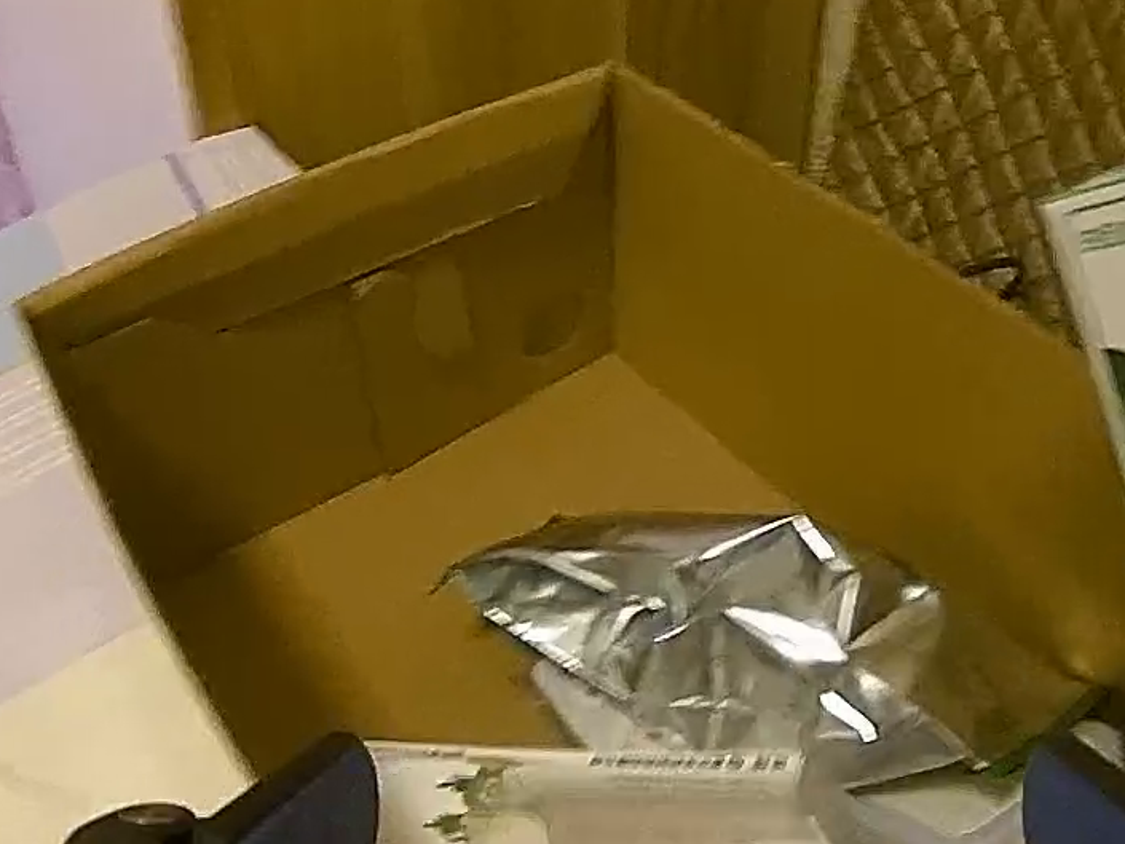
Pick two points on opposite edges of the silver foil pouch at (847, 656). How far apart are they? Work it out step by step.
True span: about 17.8 cm
Edge pixels: (459, 564), (1075, 710)
Apparent span = sqrt((1075 - 459)^2 + (710 - 564)^2) = 633 px
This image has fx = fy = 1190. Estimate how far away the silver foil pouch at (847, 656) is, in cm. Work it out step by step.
Distance = focal length * true span / apparent span = 1190 * 17.8 / 633 = 33.5 cm
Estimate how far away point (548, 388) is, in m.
0.461
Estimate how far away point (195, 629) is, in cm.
37.2
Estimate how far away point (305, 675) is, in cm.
36.5
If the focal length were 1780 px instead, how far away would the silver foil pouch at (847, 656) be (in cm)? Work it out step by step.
Distance = focal length * true span / apparent span = 1780 * 17.8 / 633 = 50.1 cm
